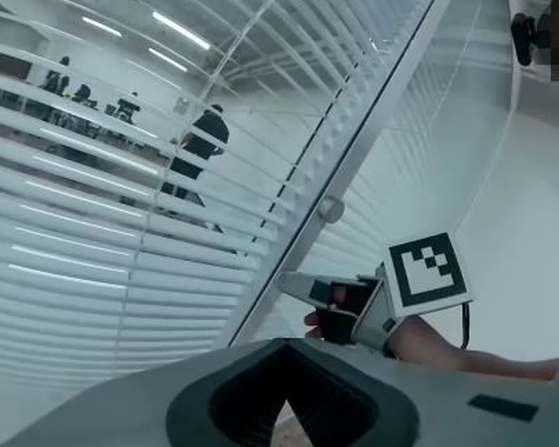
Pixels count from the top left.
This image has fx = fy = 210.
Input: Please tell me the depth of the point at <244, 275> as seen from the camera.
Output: About 10.2 inches.
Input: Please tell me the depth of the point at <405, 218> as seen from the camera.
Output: About 18.5 inches.
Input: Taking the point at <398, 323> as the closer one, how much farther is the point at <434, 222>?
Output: About 20.2 inches.
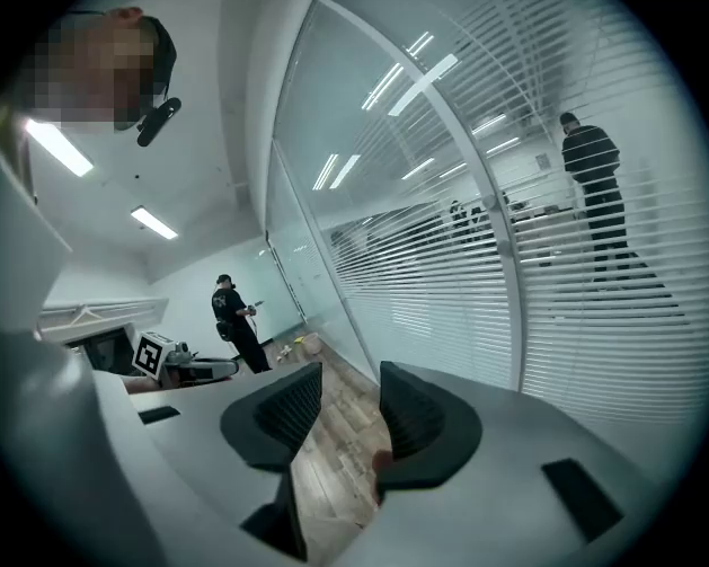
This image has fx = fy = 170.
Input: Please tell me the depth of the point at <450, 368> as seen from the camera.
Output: About 26.4 inches.
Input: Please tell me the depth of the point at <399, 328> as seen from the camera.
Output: About 34.7 inches.
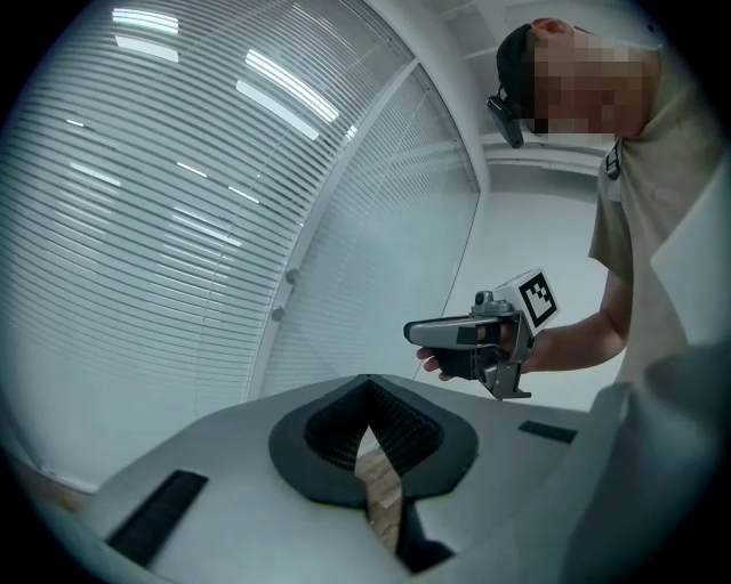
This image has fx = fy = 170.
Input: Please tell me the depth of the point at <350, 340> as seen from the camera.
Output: About 26.4 inches.
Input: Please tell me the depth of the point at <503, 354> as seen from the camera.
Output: About 6.9 inches.
